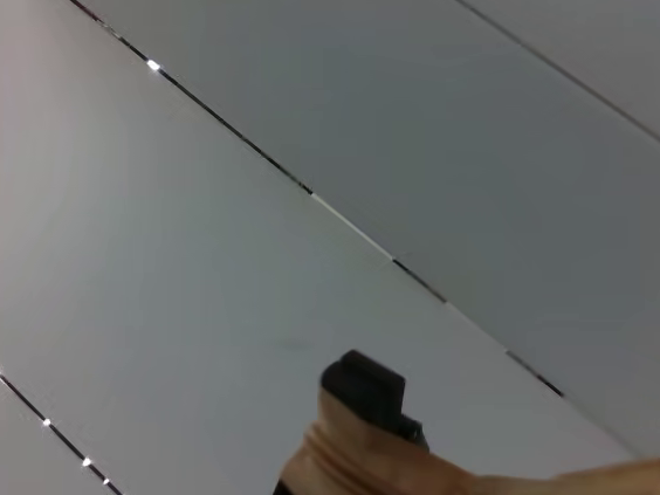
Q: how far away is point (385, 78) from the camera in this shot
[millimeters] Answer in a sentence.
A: Relative to the camera, point (385, 78) sits at a depth of 650 mm.
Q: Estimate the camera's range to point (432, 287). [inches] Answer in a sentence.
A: Looking through the camera, point (432, 287) is about 33.3 in away.
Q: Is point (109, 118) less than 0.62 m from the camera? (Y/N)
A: N
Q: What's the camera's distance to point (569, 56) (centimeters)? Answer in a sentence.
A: From the viewpoint of this photo, point (569, 56) is 49.0 cm away.
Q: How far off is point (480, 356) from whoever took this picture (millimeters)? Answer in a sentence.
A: Point (480, 356) lies at roughly 834 mm from the camera.
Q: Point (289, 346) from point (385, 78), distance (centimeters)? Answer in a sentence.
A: A string stretched from point (289, 346) to point (385, 78) would measure 33.3 cm.
